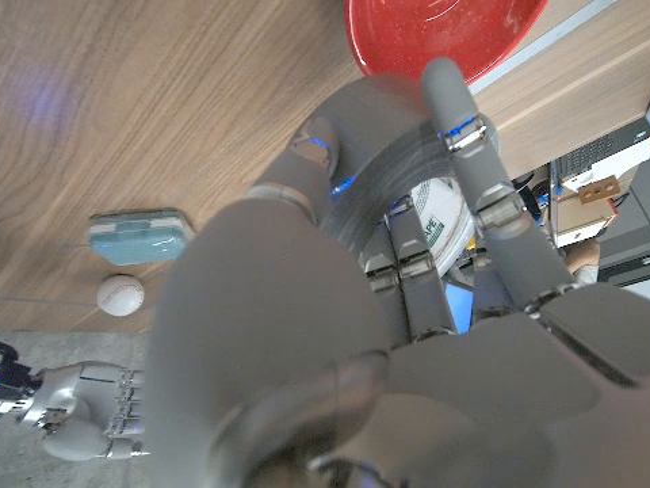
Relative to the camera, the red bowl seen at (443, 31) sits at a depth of 10.8 inches.
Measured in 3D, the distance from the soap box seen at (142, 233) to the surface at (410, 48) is 16.1 inches.
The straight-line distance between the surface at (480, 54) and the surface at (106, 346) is 43.9 inches.
